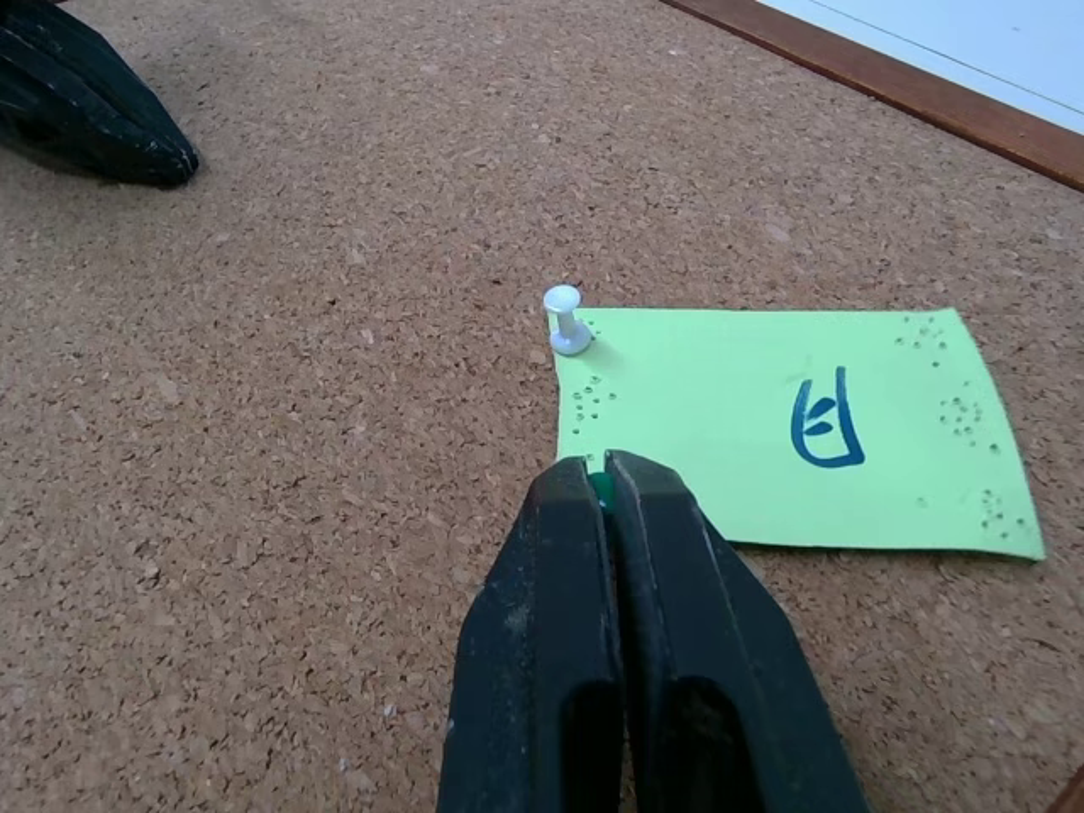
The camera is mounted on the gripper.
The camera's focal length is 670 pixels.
[request] If a sheet slid horizontally across the camera's lens and covered the green note at (818,431) before the white pushpin at (569,339), which side did it come in from, right or left?
[reply] right
[request] If the white pushpin at (569,339) stays put and the green note at (818,431) is nudged so they separate, which way is the green note at (818,431) nudged, left or right, as the camera sees it?
[reply] right
